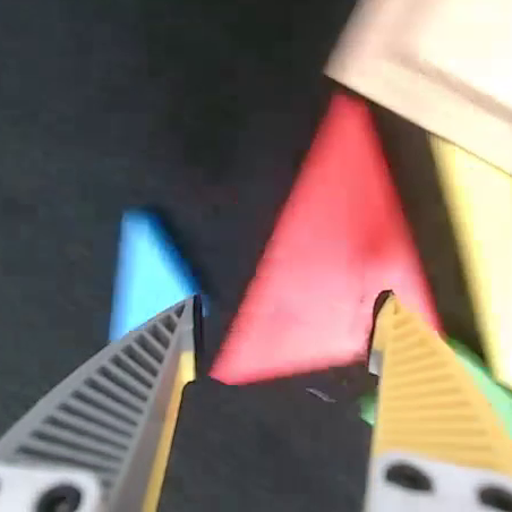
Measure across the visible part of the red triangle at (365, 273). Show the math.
True size ~ 4.9 cm
Edges: (273, 233), (434, 303)
Size in the image = sqrt((434 - 273)**2 + (303 - 233)**2) = 176 px
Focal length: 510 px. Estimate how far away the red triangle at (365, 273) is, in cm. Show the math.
Distance = focal length * true size / size in the image = 510 * 4.9 / 176 = 14.2 cm
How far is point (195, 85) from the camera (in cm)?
14.0
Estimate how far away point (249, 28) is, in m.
0.132
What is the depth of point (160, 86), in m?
0.142
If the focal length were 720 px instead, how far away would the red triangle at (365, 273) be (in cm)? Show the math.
Distance = focal length * true size / size in the image = 720 * 4.9 / 176 = 20.0 cm
